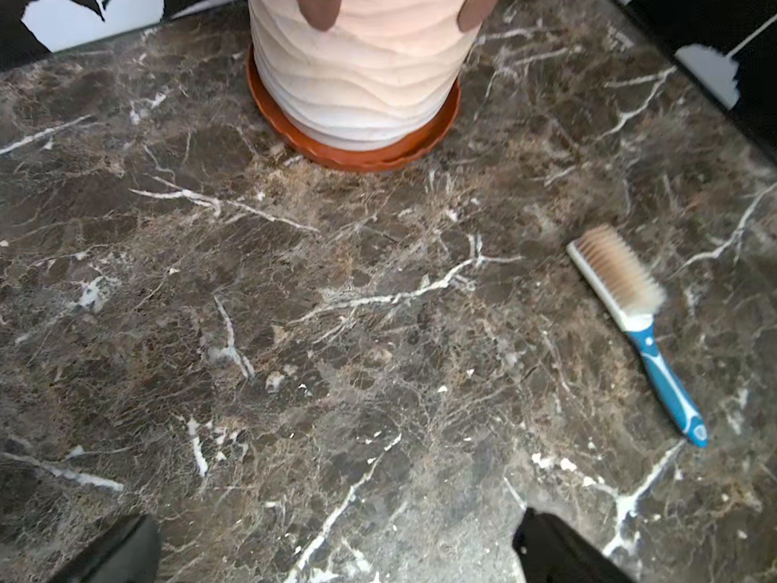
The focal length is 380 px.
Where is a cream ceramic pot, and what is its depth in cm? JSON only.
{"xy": [360, 80], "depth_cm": 29.3}
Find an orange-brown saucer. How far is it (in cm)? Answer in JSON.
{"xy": [416, 144], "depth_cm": 36.9}
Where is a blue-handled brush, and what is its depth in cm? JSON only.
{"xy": [627, 290], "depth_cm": 33.0}
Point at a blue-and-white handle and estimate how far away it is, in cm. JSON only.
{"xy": [673, 394], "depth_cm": 32.4}
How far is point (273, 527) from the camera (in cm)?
26.8
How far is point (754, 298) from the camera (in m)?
0.382
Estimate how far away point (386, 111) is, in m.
0.321
